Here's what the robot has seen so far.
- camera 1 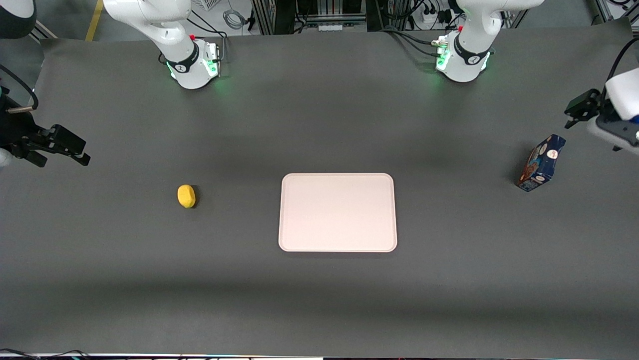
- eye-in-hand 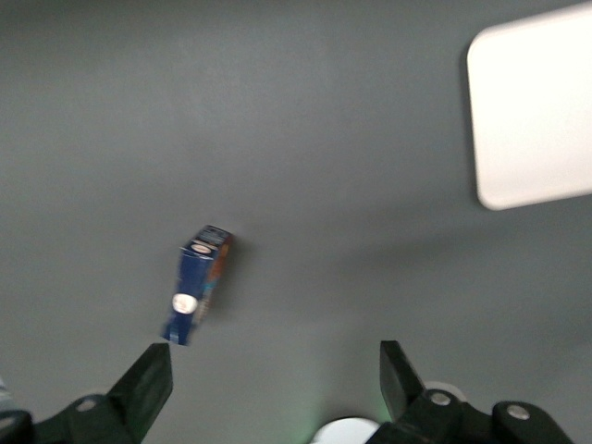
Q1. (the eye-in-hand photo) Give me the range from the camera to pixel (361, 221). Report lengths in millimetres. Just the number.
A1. 539

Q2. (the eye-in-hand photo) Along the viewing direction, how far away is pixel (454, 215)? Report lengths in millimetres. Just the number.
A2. 533

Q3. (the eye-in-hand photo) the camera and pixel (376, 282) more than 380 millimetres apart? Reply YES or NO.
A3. YES

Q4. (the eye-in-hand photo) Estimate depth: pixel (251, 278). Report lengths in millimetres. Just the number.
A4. 575

